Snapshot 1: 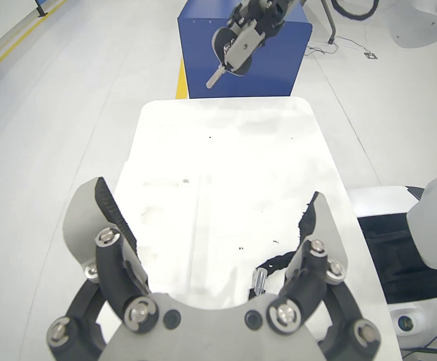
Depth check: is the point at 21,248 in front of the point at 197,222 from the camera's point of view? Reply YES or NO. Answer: NO.
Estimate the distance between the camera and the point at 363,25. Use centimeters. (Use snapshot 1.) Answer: 242.7 cm.
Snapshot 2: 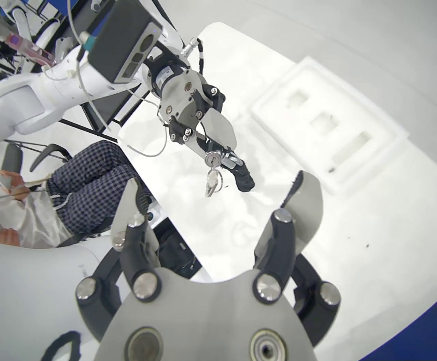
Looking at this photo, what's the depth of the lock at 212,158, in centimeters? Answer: 17.1 cm.
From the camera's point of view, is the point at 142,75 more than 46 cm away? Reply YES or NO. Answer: NO.
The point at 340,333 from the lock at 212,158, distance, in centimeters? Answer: 52.1 cm.
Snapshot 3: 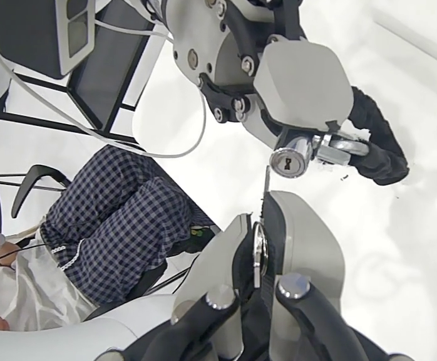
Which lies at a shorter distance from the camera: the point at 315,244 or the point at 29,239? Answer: The point at 315,244.
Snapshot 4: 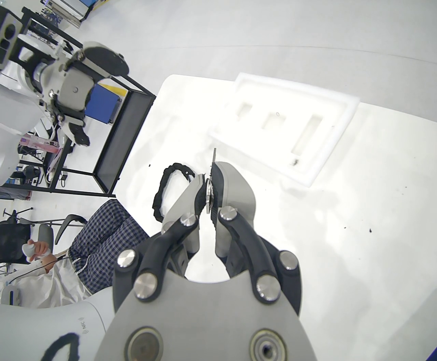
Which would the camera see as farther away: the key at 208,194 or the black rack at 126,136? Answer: The black rack.
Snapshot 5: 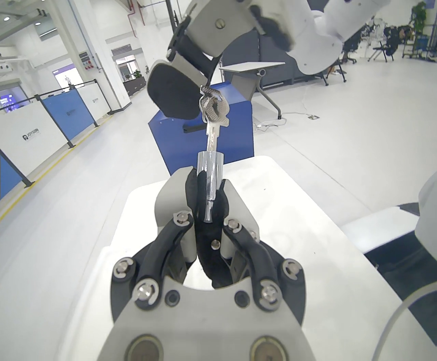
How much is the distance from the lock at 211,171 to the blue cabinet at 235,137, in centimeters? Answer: 59.8 cm.
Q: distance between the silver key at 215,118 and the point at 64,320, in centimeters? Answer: 141.1 cm.
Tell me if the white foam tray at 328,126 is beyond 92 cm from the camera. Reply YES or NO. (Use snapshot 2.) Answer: NO.
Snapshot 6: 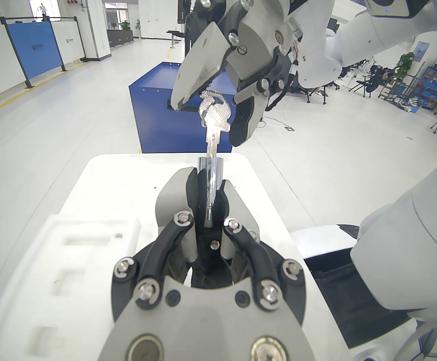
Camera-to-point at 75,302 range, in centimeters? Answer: 25.5 cm.
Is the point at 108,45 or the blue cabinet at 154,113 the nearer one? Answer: The blue cabinet at 154,113.
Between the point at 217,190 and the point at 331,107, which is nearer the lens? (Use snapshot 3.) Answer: The point at 331,107.
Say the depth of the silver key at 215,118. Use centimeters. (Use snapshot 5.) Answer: 12.2 cm.
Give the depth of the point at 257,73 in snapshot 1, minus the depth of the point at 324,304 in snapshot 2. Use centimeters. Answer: 61.1 cm.
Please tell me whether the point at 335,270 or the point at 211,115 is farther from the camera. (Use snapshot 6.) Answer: The point at 335,270.
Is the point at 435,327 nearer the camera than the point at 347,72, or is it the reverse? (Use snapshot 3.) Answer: The point at 435,327.
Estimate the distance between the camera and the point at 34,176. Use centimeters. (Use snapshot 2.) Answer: 175.9 cm.
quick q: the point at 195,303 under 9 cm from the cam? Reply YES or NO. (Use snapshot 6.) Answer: YES.
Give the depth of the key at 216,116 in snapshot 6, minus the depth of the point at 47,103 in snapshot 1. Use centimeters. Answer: -149.2 cm.
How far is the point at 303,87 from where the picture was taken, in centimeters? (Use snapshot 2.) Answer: 41.0 cm.
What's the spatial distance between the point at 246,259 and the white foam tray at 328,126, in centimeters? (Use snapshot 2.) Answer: 39.8 cm.
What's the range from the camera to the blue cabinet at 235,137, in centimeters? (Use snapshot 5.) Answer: 67.1 cm.
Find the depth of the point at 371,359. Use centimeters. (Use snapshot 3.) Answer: 6.6 cm.
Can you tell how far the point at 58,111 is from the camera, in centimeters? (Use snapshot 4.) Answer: 22.5 cm.
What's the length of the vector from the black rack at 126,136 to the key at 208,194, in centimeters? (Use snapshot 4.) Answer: 123.2 cm.
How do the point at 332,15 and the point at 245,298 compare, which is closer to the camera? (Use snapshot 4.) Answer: The point at 245,298.
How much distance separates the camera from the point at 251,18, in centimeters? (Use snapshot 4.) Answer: 124.8 cm.
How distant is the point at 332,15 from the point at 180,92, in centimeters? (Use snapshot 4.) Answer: 117.8 cm.
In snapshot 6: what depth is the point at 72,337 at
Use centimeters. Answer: 21.8 cm.
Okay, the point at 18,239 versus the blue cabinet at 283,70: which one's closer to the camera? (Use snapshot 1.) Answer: The blue cabinet at 283,70.
